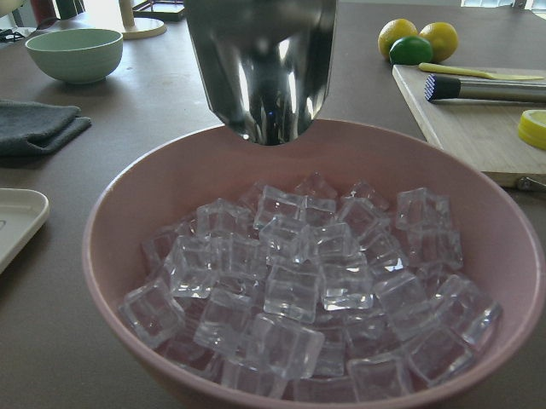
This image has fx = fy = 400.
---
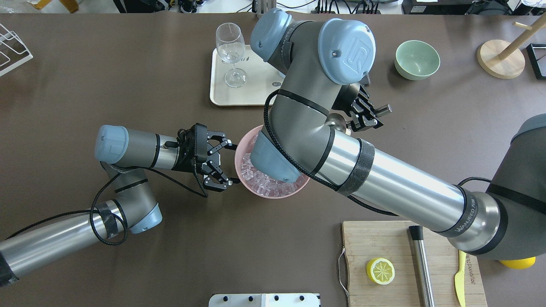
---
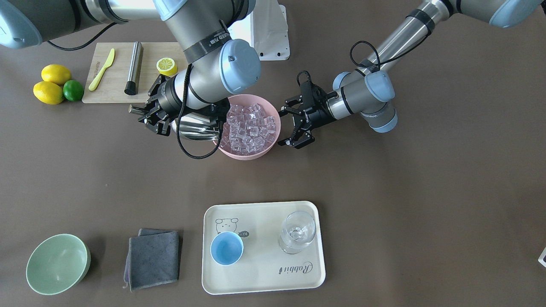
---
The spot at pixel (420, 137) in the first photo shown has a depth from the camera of 46.1 cm.
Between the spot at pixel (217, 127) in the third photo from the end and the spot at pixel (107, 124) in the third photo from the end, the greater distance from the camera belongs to the spot at pixel (107, 124) in the third photo from the end.
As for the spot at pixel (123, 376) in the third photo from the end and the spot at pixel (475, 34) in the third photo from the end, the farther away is the spot at pixel (475, 34) in the third photo from the end.
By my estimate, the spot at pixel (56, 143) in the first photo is 42.6 cm from the camera.
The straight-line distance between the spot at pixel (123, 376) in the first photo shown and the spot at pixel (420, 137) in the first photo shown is 39.2 cm.
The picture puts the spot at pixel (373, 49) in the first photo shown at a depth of 75.8 cm.
